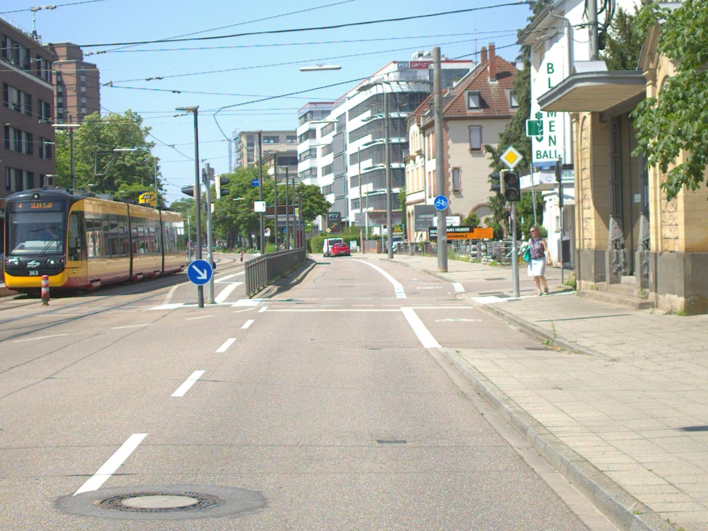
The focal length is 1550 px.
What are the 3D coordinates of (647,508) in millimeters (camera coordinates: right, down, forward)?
(1594, 1311, 8453)

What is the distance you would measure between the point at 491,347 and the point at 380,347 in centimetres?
163

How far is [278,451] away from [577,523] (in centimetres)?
327

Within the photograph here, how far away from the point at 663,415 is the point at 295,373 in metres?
6.15

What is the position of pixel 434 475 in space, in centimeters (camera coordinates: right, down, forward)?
(53, 138, 1025)

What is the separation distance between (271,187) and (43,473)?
36544 millimetres

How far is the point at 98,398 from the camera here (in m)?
15.5

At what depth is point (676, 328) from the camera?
2369cm

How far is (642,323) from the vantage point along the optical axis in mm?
25433

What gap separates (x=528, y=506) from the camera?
9100 millimetres

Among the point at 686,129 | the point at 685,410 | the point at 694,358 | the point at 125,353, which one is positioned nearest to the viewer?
the point at 685,410

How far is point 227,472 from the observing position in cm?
1034

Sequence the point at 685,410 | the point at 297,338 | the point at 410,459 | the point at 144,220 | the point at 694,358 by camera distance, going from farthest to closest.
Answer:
the point at 144,220, the point at 297,338, the point at 694,358, the point at 685,410, the point at 410,459

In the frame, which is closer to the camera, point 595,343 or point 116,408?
point 116,408

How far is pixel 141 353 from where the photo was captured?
21637 millimetres

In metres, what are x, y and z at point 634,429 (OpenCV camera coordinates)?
(2.14, 1.25, 11.88)

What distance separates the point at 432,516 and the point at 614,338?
14658 millimetres

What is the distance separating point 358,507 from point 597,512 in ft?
4.56

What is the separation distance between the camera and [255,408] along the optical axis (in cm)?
1445

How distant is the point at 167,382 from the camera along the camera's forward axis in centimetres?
1694

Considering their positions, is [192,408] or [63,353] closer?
[192,408]

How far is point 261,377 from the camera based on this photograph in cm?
1757

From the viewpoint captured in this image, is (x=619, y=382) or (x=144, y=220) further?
(x=144, y=220)
